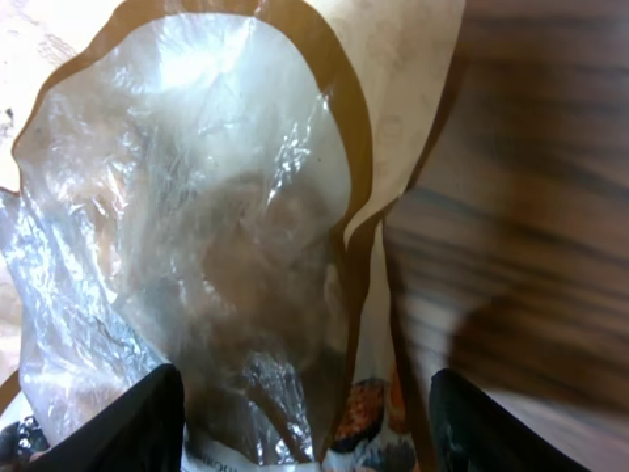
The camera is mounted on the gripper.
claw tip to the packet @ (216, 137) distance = 2 in
